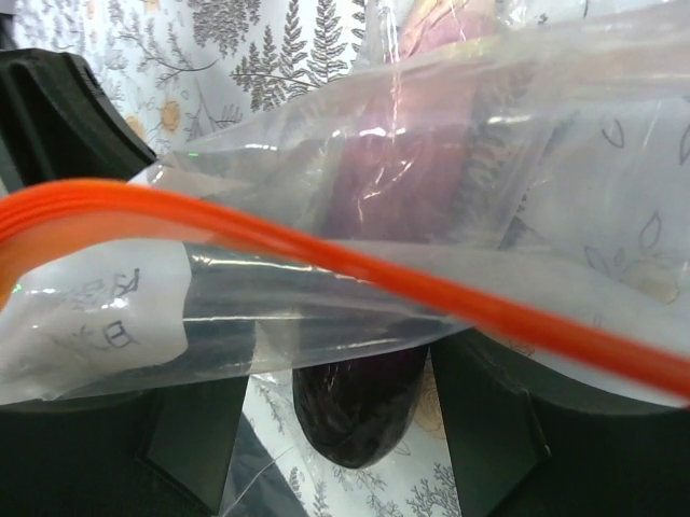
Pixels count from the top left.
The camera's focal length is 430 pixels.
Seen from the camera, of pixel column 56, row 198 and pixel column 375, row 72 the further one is pixel column 375, row 72.
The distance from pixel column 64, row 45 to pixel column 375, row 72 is 0.319m.
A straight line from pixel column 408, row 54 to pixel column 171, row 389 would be 0.127m long.
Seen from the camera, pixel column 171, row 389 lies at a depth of 0.082m.
